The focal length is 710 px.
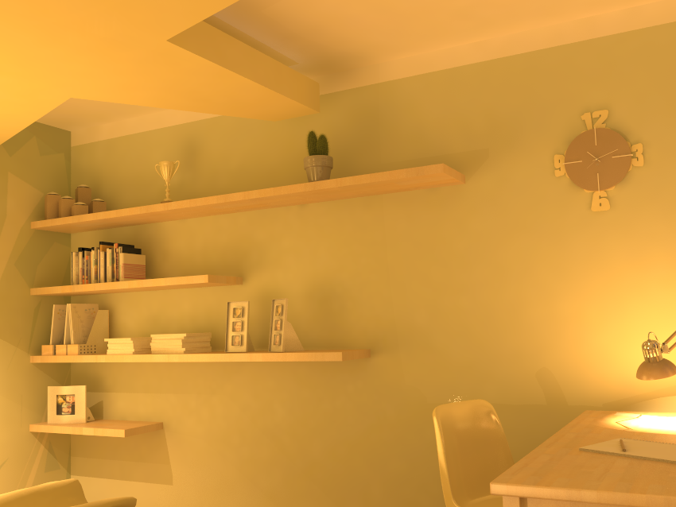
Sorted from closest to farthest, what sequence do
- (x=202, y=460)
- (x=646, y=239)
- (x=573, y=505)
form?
(x=573, y=505) < (x=646, y=239) < (x=202, y=460)

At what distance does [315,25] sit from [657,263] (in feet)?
5.76

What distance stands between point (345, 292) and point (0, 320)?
202 centimetres

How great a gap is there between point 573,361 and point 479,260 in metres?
0.60

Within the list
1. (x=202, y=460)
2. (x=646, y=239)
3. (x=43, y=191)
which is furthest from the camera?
(x=43, y=191)

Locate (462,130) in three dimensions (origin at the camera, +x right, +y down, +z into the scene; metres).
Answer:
(0.58, -0.58, 3.32)

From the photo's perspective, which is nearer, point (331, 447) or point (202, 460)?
point (331, 447)

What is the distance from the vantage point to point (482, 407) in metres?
2.79

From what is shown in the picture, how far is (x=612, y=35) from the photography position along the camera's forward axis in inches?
119

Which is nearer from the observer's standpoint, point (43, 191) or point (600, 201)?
point (600, 201)

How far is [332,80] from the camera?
12.1ft

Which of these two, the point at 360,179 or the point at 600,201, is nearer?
the point at 600,201

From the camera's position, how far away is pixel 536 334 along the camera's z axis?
3.09 m

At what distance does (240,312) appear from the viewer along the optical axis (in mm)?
3649

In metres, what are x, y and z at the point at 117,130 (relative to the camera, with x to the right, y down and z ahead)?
(-1.36, -0.76, 4.37)

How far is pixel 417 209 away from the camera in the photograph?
134 inches

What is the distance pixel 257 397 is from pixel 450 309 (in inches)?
46.4

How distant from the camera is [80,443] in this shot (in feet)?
14.2

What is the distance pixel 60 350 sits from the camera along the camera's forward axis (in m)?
4.08

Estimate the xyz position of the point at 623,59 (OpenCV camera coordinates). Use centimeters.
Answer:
(121, -82, 300)

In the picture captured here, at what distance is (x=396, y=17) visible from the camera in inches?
119

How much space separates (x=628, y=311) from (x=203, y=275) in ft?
6.59

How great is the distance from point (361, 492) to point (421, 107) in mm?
1894
